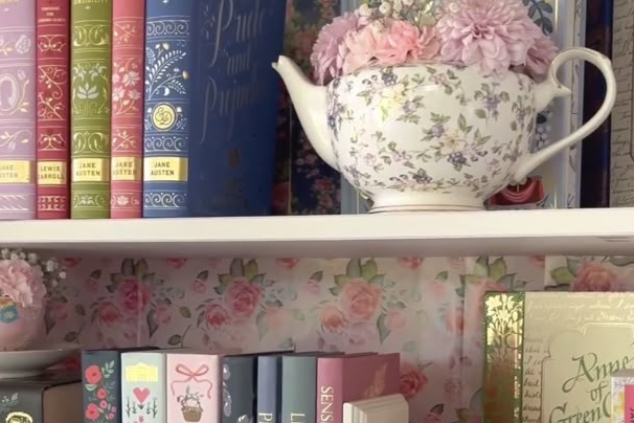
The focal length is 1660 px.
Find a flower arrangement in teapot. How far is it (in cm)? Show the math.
Location: (434, 94)
Edge pixels: (296, 108), (610, 78)
Size in pixels = sqrt((610 - 296)**2 + (108 - 78)**2) = 315 px
True size ~ 20.7 cm
Depth = focal length * true size / size in pixels = 1660 * 20.7 / 315 = 109.1 cm
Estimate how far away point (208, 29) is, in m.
1.180
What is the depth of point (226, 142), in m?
1.223
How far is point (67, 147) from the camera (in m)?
1.213
